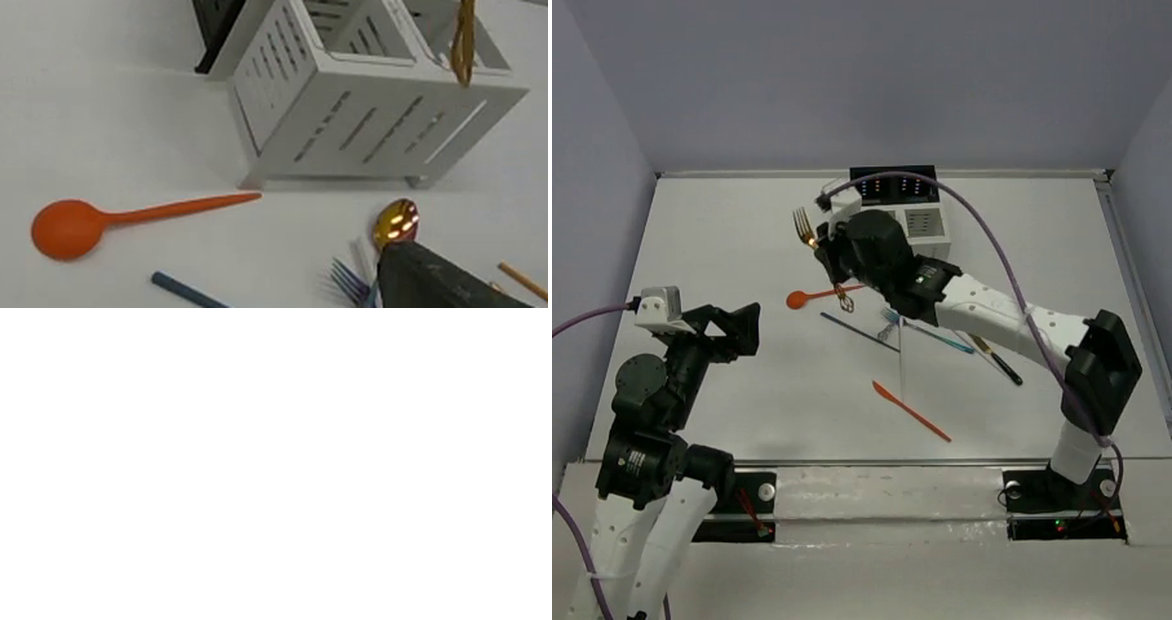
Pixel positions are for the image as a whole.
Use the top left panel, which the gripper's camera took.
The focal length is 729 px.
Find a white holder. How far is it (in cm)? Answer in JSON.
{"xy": [372, 75], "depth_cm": 46.5}
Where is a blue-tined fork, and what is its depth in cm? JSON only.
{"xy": [354, 282], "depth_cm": 52.8}
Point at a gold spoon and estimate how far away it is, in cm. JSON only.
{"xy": [395, 223], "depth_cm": 55.8}
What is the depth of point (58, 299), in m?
0.438
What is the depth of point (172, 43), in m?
0.609
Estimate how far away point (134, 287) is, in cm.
46.2
